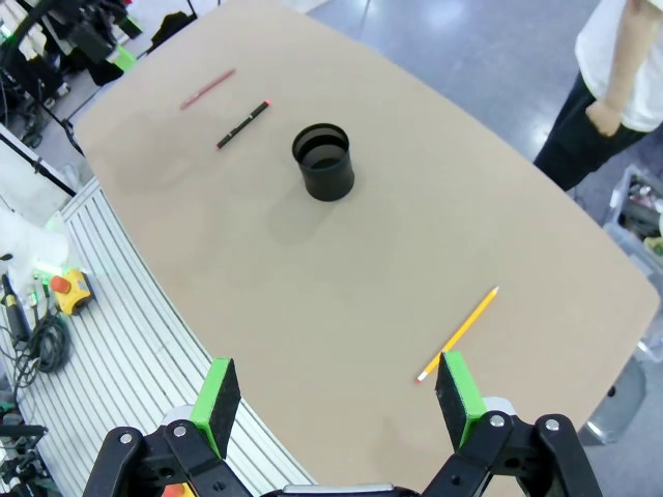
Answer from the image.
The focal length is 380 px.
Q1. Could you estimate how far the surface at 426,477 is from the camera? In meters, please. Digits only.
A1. 0.450

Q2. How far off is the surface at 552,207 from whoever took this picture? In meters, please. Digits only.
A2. 0.548

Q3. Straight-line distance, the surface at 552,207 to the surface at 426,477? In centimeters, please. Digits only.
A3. 46.6

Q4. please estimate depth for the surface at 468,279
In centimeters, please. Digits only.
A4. 53.1

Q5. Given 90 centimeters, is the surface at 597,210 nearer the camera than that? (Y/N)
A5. N

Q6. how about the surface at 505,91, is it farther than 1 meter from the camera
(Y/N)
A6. Y

